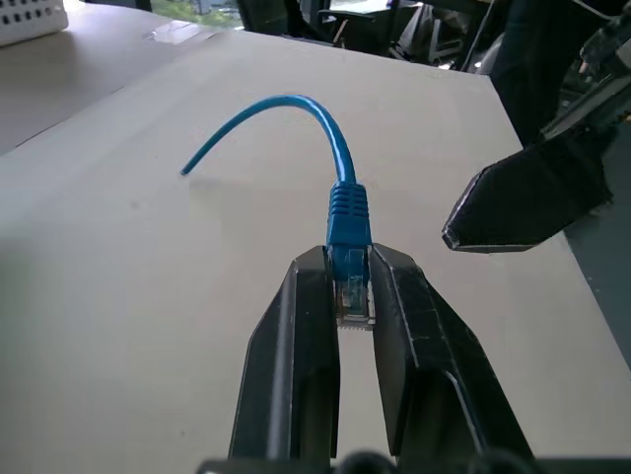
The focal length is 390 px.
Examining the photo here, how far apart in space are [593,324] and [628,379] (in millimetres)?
32

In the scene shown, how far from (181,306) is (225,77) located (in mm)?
314

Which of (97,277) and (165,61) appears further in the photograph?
(165,61)

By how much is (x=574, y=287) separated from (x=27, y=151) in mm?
368

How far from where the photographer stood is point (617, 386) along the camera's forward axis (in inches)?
6.80

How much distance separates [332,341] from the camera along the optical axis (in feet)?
0.211

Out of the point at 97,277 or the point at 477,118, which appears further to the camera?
the point at 477,118

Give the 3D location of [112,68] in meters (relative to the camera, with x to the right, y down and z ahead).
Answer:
(-0.214, -0.180, 0.406)

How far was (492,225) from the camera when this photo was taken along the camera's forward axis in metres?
0.126

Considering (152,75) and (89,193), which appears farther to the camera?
(152,75)

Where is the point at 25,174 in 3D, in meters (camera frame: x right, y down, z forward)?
(-0.190, -0.042, 0.251)

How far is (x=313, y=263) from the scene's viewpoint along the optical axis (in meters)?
0.084

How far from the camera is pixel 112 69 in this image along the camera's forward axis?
1.324ft

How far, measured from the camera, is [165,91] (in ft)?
1.228

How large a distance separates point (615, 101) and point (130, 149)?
287 millimetres

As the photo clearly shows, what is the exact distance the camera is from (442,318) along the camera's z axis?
0.068 m

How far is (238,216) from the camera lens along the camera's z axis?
239mm
